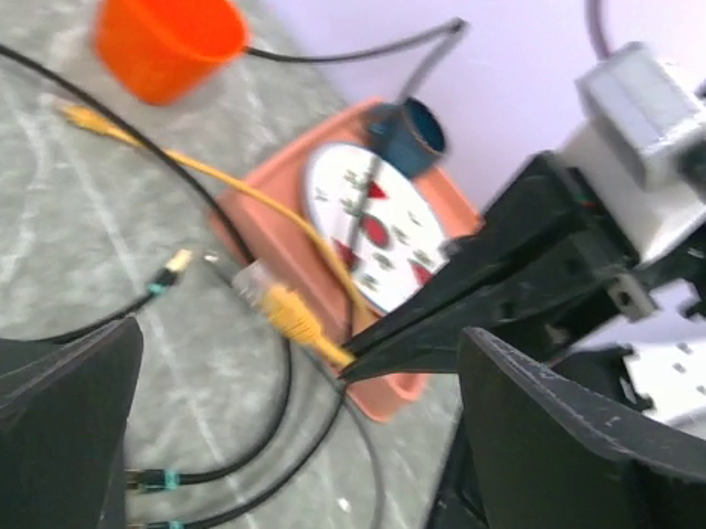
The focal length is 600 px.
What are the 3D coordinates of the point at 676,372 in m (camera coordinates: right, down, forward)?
(0.260, 0.087, 0.492)

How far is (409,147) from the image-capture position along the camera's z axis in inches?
25.18

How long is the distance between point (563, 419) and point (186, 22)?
52.8 cm

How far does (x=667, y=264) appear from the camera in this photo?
0.961 ft

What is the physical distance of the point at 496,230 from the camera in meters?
0.257

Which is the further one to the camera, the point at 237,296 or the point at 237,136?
the point at 237,136

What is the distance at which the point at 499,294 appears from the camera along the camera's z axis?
254 mm

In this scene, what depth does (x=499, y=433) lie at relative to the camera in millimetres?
118

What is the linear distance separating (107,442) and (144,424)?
0.248m

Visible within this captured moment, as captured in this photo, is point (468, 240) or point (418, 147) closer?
point (468, 240)

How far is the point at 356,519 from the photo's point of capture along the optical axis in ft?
1.432

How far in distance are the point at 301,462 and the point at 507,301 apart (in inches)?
9.14

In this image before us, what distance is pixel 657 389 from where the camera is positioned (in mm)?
490

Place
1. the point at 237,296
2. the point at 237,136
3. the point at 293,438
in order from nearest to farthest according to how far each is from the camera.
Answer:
1. the point at 293,438
2. the point at 237,296
3. the point at 237,136

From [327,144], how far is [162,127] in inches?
6.29

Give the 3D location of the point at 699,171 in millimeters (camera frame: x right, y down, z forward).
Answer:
(113, -31, 201)

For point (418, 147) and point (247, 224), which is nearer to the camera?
point (247, 224)

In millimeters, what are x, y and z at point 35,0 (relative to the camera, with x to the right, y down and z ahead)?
(-254, -211, 460)

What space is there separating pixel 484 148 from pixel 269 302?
58.2 cm

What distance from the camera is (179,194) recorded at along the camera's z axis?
469 millimetres

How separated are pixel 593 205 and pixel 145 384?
27.9 centimetres

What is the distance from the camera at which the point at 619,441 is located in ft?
0.263

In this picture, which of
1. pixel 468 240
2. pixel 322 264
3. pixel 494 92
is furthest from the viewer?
pixel 494 92
